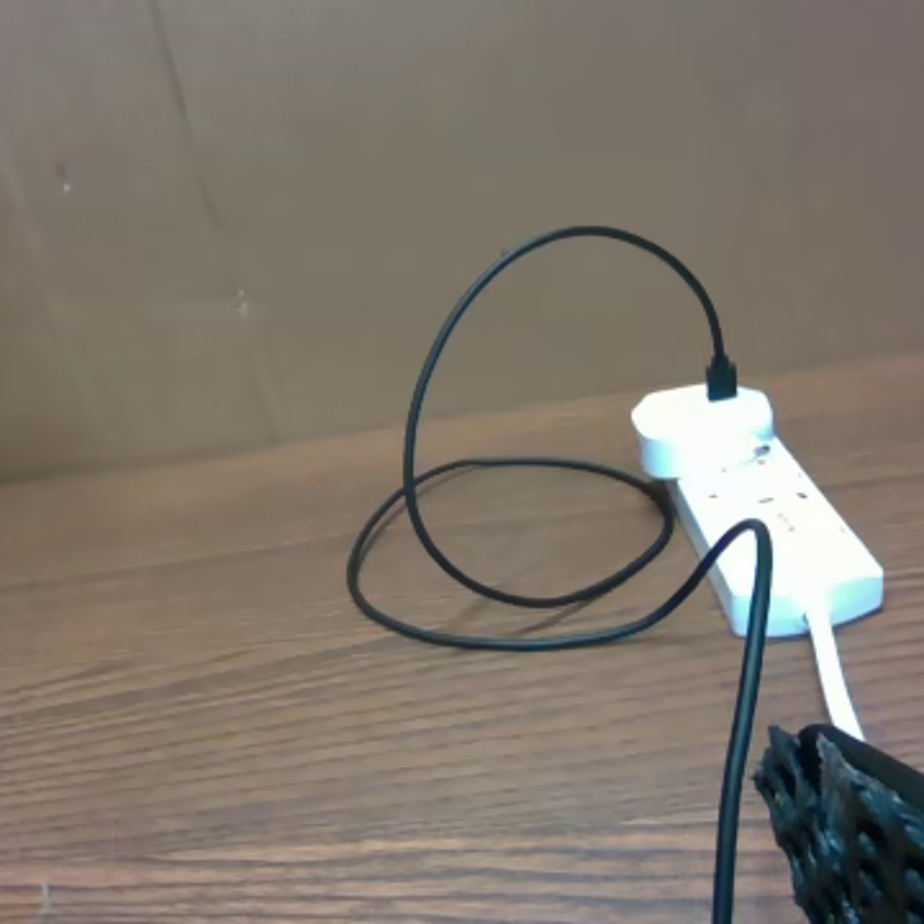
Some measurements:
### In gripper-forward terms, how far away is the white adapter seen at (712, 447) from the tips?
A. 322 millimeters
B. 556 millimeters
A

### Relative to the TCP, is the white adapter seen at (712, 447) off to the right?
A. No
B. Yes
B

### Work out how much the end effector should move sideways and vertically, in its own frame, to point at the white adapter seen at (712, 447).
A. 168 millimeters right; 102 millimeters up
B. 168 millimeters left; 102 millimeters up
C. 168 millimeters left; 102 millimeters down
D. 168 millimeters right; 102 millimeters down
D

